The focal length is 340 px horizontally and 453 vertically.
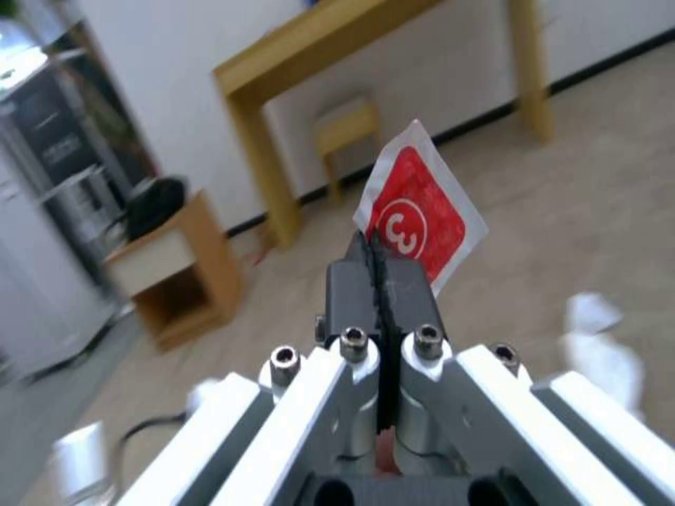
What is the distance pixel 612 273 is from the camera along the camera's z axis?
891 millimetres

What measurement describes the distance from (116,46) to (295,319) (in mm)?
1754

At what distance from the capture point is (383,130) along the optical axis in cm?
204.7

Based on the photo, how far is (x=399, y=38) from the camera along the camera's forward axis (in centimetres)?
185.6

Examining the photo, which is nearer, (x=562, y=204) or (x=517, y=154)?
(x=562, y=204)

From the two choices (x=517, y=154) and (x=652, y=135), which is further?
(x=517, y=154)

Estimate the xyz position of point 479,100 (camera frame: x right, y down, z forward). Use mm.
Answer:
(773, -634, 1878)

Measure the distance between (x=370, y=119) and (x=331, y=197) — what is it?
51.0 cm

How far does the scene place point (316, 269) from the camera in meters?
1.59

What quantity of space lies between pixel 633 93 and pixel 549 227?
77.9 cm

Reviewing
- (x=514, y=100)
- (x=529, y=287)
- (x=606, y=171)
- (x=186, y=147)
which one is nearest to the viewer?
(x=529, y=287)

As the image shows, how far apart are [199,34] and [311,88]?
672 mm

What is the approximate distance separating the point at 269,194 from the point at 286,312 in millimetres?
580

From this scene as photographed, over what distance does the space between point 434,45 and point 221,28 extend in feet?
3.87

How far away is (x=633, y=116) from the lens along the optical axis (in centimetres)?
132.7

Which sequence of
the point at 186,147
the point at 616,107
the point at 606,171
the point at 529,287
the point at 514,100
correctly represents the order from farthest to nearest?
the point at 186,147 → the point at 514,100 → the point at 616,107 → the point at 606,171 → the point at 529,287

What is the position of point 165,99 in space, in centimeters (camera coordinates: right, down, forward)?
(-108.2, -72.6, 213.6)

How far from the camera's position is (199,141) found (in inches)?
86.45

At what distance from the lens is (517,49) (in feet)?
5.55

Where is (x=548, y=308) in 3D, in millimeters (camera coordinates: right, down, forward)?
(552, 108, 903)

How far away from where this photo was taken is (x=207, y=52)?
198.3cm

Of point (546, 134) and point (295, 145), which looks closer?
point (546, 134)

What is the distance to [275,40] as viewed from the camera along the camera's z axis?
1478 millimetres
